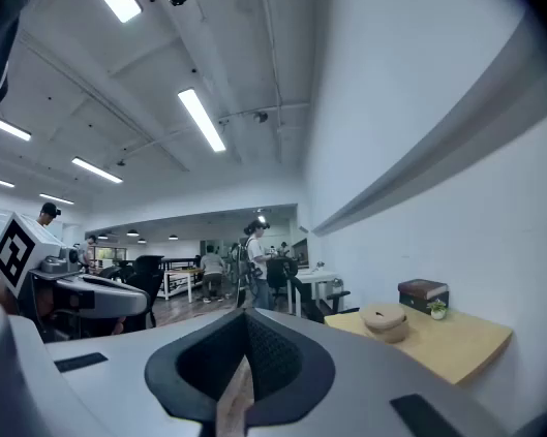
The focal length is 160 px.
(1) Compute the depth of the spot at (x=350, y=323) in camera coordinates. Use m. Roughly is fine. Just the number.
Solution: 0.6
(2) What is the direct line distance between the spot at (x=139, y=278) and the spot at (x=367, y=307) (m)? Roughly is fine. Just the number.
Solution: 1.4
(3) What's the length of the vector from the spot at (x=113, y=225) to the spot at (x=293, y=88) (m)? Roughly is fine. Just the number.
Solution: 5.3
(4) What's the distance to the spot at (x=125, y=154) from the camera position (m)? Roughly is fine. Just the number.
Solution: 2.3
(5) How far would I have to move to get from the spot at (x=324, y=257) to the spot at (x=350, y=323) in a straight line (m)? Roughly is fine. Just the number.
Solution: 2.1
